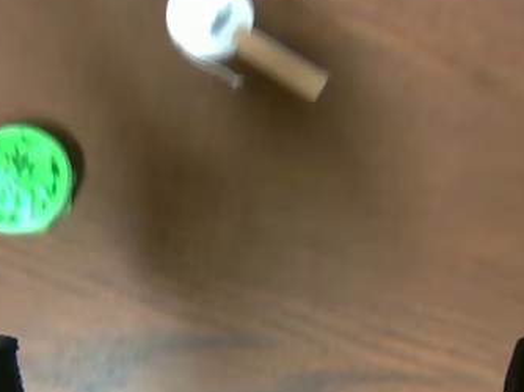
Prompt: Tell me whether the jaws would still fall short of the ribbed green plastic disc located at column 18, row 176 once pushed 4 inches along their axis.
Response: Yes.

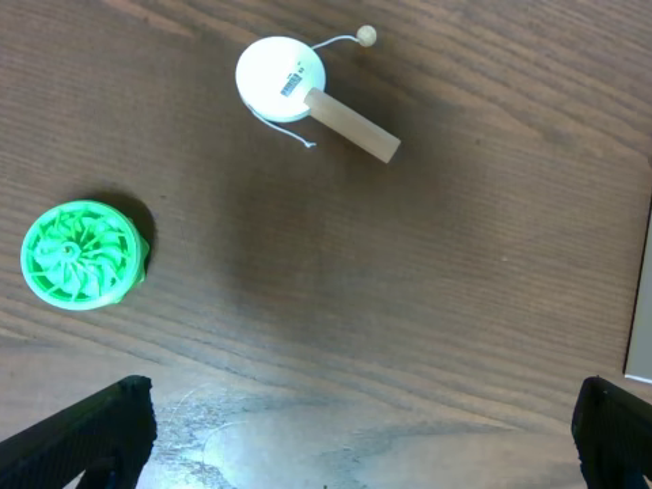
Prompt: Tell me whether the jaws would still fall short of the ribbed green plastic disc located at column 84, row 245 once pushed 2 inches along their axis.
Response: Yes.

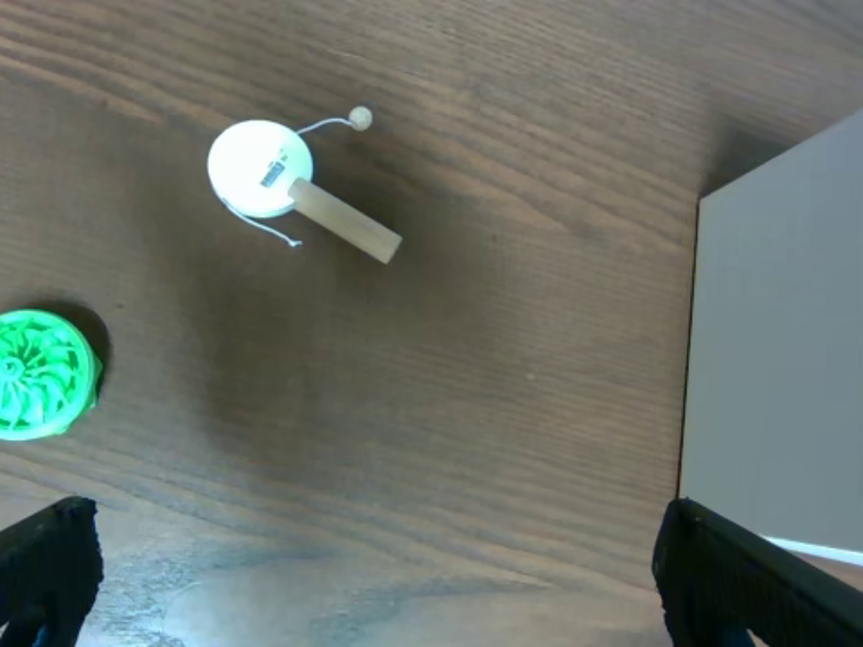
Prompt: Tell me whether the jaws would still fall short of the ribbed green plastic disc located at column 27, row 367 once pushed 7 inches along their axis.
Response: No.

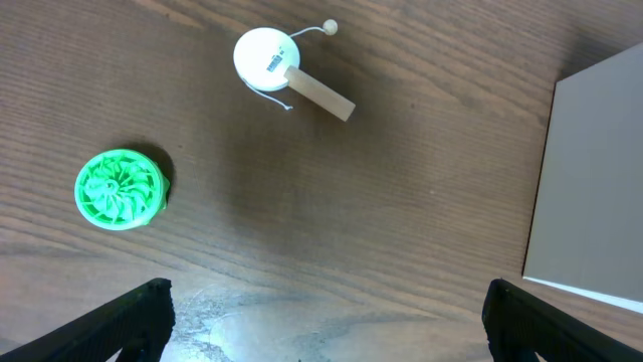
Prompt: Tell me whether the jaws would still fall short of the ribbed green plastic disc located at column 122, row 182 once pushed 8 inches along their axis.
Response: No.

